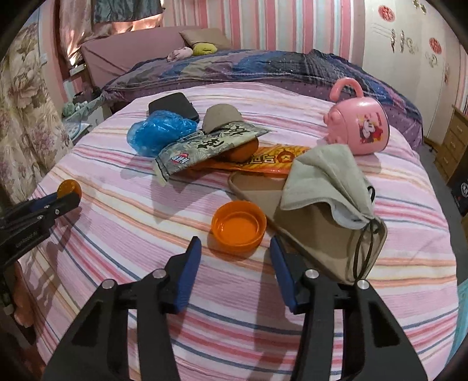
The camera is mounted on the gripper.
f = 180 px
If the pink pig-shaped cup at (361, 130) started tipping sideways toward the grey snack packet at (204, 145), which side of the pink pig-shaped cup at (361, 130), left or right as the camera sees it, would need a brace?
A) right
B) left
B
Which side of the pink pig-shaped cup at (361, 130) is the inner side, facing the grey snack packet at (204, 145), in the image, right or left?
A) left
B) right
A
